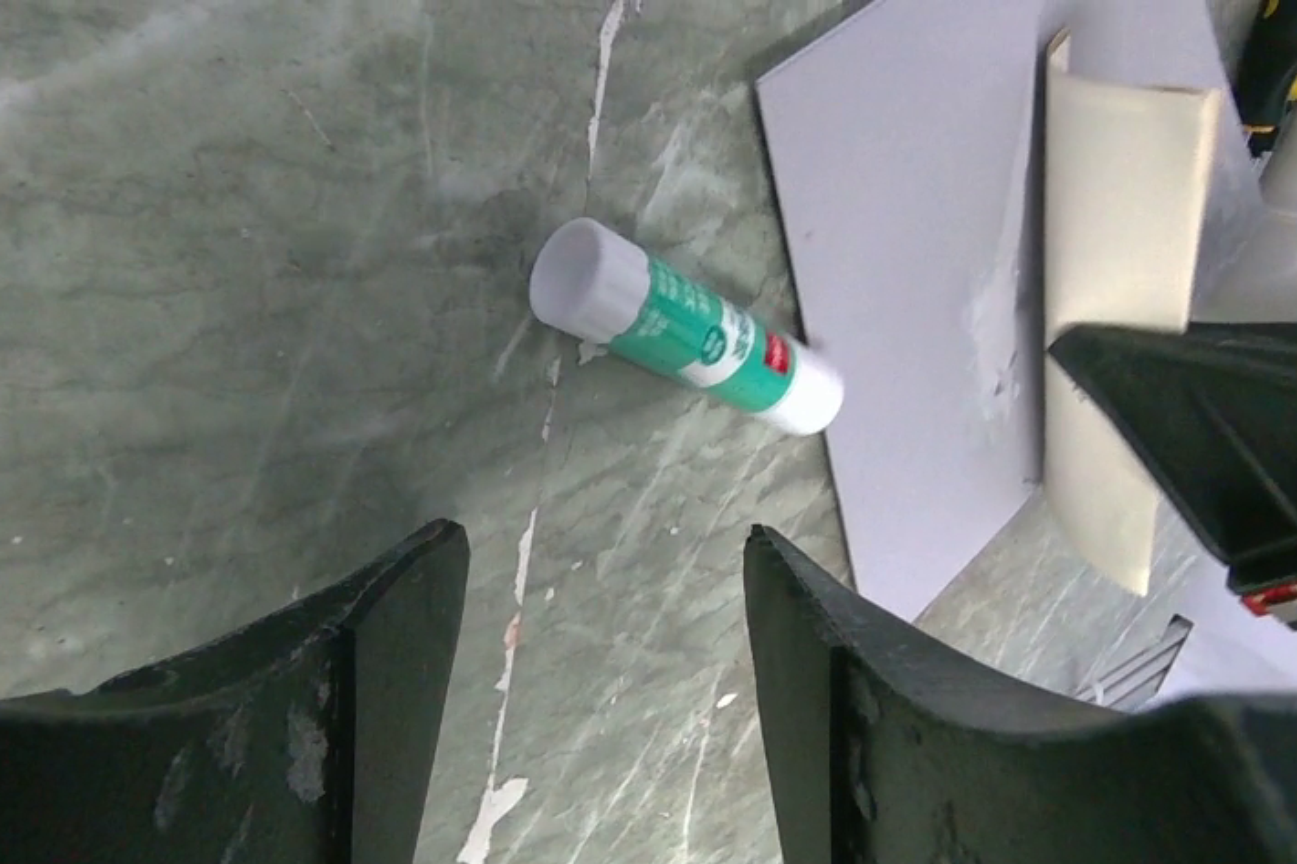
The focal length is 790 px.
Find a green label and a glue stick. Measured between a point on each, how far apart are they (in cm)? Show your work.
Green label: pixel (693, 338), depth: about 15.1 cm
Glue stick: pixel (612, 296), depth: about 13.8 cm
Gap across the image: about 1.6 cm
Depth gap = 15.1 - 13.8 = 1.3 cm
Straight-line distance = sqrt(gap across the image^2 + depth gap^2) = sqrt(1.6^2 + 1.3^2) = 2.1 cm
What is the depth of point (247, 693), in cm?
7.1
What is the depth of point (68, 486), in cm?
11.5
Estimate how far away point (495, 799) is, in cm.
20.6
